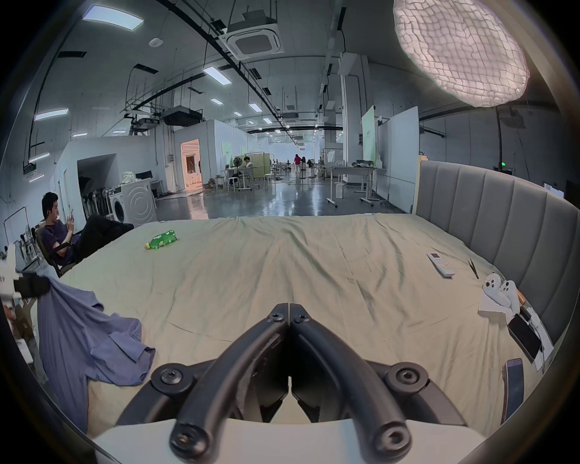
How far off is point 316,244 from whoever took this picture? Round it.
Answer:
In camera coordinates, point 316,244 has a depth of 62 cm.
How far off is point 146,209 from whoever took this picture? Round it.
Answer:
In camera coordinates, point 146,209 has a depth of 202 cm.
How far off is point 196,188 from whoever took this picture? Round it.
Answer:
In camera coordinates, point 196,188 has a depth of 648 cm.
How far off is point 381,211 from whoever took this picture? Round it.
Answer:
In camera coordinates, point 381,211 has a depth of 268 cm.
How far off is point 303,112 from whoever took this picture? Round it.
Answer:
In camera coordinates, point 303,112 has a depth of 631 cm.
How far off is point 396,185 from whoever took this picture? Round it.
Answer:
In camera coordinates, point 396,185 has a depth of 274 cm.
